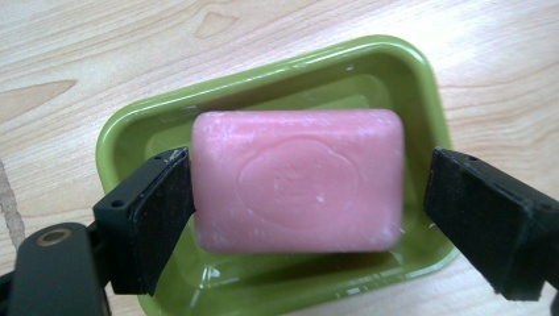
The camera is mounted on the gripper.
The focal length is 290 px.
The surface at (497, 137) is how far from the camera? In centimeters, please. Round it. Around 14 cm.
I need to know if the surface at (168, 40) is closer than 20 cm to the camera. Yep.
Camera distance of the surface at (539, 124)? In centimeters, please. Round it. Approximately 14 cm.
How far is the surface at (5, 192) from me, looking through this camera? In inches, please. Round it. Around 6 in.
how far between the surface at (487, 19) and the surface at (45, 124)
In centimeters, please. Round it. I'd say 22 cm.
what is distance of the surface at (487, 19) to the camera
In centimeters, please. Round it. Roughly 14 cm.
